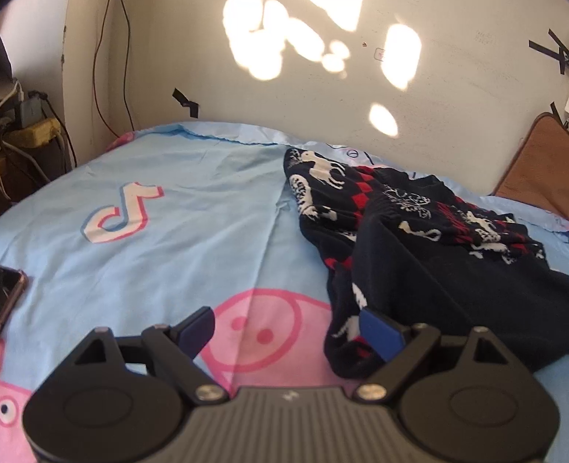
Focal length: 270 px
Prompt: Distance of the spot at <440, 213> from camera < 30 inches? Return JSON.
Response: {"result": true}

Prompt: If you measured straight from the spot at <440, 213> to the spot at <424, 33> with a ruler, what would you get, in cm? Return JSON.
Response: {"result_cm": 34.9}

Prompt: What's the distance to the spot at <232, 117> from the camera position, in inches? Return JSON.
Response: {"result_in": 19.7}

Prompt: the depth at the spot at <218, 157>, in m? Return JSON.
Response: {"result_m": 0.356}

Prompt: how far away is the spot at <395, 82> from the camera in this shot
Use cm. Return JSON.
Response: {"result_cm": 42.1}

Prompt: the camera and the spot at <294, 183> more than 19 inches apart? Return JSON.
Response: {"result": false}

